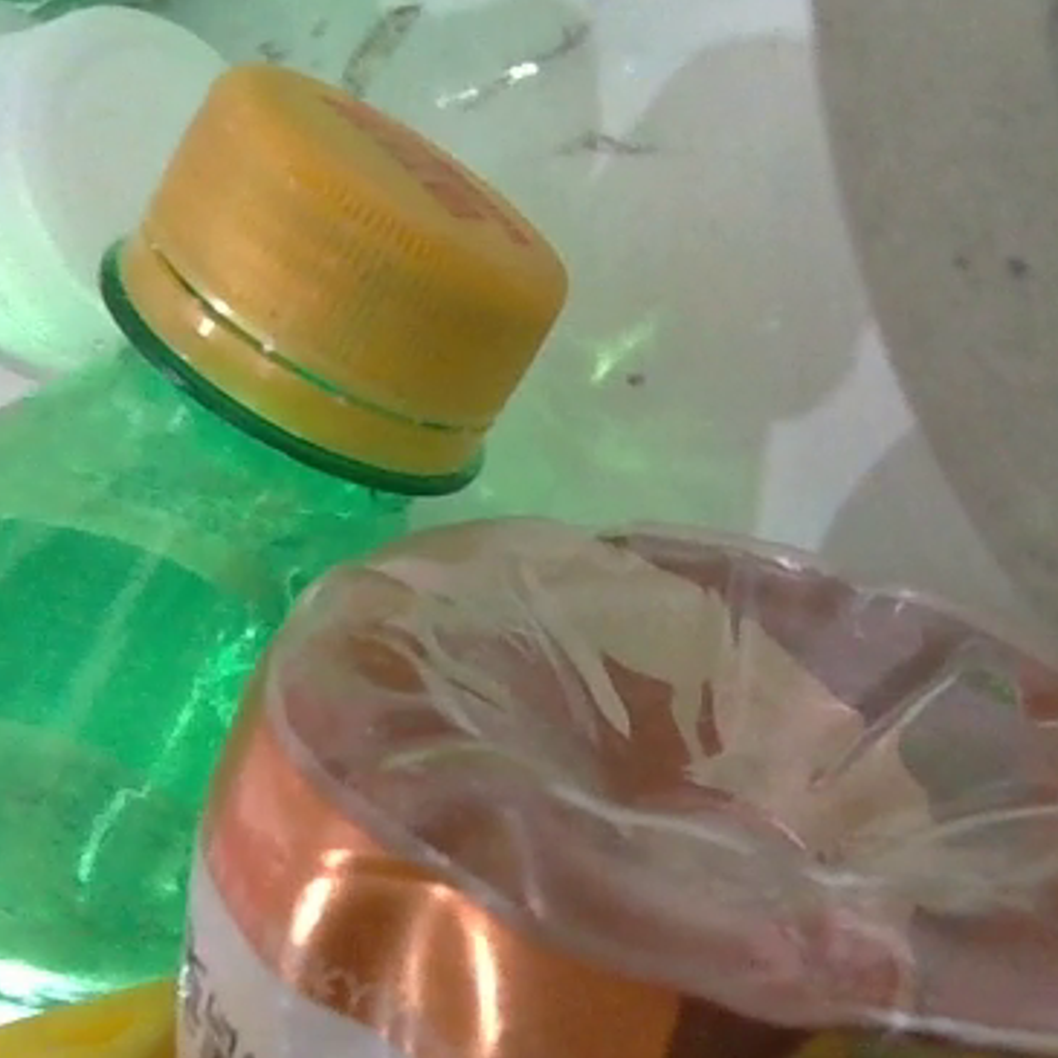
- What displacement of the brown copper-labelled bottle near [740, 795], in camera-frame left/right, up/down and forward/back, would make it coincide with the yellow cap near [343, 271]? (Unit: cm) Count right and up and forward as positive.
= (-2.5, +3.2, +1.0)
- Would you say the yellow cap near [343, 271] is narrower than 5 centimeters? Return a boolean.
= True
